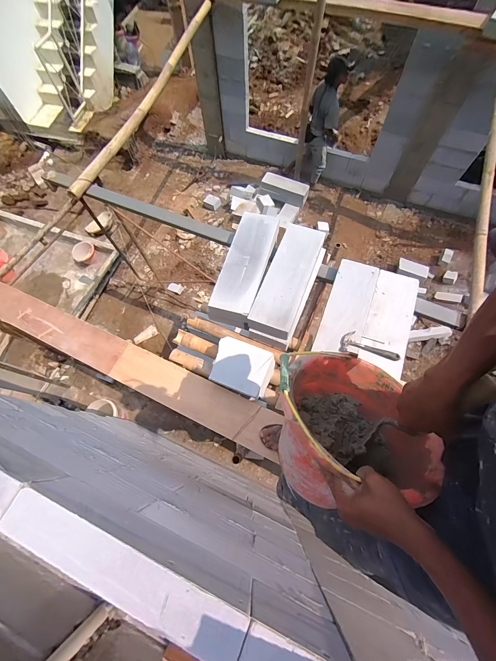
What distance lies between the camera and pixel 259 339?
132.7cm

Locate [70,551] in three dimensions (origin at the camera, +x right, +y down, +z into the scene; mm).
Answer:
(-382, 476, 602)

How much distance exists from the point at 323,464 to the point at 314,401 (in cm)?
21.4

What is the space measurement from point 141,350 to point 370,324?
3.361 ft

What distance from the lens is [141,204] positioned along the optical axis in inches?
64.37

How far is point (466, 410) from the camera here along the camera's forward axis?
0.360 m

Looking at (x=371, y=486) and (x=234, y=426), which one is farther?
(x=234, y=426)

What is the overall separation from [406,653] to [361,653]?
0.157 metres

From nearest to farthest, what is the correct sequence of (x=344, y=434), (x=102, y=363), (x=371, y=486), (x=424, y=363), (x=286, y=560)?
1. (x=371, y=486)
2. (x=344, y=434)
3. (x=286, y=560)
4. (x=102, y=363)
5. (x=424, y=363)

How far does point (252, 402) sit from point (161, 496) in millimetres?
466

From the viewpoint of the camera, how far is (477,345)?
333 mm

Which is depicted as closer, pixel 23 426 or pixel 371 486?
pixel 371 486

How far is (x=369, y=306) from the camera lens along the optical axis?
126.8 cm

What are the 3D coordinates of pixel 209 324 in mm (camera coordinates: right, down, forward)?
(-190, -27, 1370)

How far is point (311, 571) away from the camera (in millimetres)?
937

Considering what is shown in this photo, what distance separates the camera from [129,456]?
1.308 m

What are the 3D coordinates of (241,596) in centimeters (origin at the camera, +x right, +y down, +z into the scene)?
(-1.4, 58.0, 60.8)

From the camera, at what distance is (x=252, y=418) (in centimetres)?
111.7

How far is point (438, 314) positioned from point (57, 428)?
182.4 centimetres

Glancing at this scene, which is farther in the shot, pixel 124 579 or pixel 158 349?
pixel 158 349

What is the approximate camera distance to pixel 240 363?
111.3 cm

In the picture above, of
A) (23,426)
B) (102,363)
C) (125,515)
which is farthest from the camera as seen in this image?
(102,363)

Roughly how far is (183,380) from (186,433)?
159.2 centimetres
